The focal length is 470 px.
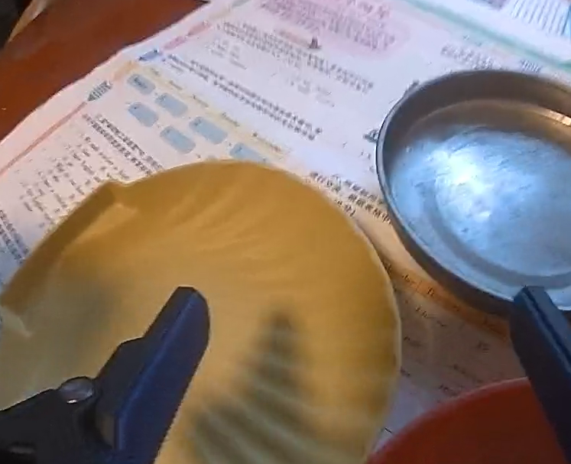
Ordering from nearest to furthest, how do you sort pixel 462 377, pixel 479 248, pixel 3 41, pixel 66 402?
1. pixel 66 402
2. pixel 462 377
3. pixel 479 248
4. pixel 3 41

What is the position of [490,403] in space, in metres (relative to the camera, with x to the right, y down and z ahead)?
(0.057, 0.052, 0.121)

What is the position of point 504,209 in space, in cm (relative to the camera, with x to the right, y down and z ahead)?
(9.4, -0.8, 18.7)

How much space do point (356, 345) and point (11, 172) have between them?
0.677 feet

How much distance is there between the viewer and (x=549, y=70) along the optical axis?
0.770ft

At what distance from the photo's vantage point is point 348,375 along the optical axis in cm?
14.3

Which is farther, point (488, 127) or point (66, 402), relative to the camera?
point (488, 127)

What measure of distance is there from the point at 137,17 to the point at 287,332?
26.2cm

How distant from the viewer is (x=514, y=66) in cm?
23.9

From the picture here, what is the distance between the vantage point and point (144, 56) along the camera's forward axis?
0.894 ft

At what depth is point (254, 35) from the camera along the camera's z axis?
10.85 inches

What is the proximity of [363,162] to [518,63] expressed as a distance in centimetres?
12.6

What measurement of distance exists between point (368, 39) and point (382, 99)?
0.179 ft

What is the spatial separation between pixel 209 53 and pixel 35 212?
0.458 feet

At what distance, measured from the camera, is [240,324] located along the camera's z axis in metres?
0.171

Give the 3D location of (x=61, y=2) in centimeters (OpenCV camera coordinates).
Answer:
(-20.8, -19.1, 34.7)

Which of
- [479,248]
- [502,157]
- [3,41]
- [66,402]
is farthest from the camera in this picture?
[3,41]

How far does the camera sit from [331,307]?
0.158m

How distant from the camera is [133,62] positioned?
270mm

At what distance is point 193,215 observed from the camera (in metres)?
0.190

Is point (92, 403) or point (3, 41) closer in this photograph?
point (92, 403)

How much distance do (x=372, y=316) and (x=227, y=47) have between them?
7.79 inches

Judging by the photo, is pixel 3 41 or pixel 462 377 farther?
pixel 3 41
